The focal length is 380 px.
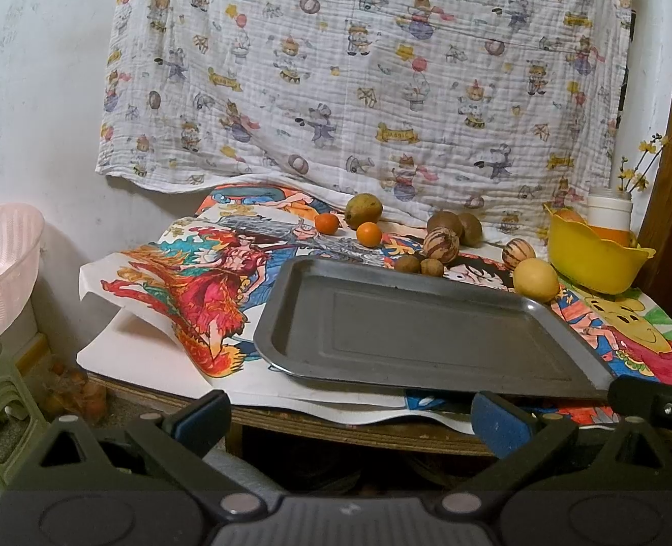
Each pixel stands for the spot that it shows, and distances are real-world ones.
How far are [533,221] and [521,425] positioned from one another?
0.66 metres

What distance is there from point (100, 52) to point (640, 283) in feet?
3.85

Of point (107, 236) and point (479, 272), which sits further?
point (107, 236)

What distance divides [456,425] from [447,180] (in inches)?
19.24

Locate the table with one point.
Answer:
(348,435)

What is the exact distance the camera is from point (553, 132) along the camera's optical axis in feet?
1.85

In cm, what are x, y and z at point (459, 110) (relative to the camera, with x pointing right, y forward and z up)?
(20.4, 57.1, 27.8)

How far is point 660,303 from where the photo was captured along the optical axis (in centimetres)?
53.2

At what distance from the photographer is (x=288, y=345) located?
0.27 meters

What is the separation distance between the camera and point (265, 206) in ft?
1.86

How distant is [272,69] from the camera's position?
1.865 feet

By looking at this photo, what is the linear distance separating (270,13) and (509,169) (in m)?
0.50

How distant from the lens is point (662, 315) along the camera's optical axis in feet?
1.51

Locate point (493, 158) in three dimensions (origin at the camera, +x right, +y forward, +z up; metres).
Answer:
(0.271, 0.597, 0.205)

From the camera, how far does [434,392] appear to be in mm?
232

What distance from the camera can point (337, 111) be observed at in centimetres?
58.3

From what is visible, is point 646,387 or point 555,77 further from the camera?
point 555,77

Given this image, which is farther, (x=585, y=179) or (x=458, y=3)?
(x=585, y=179)
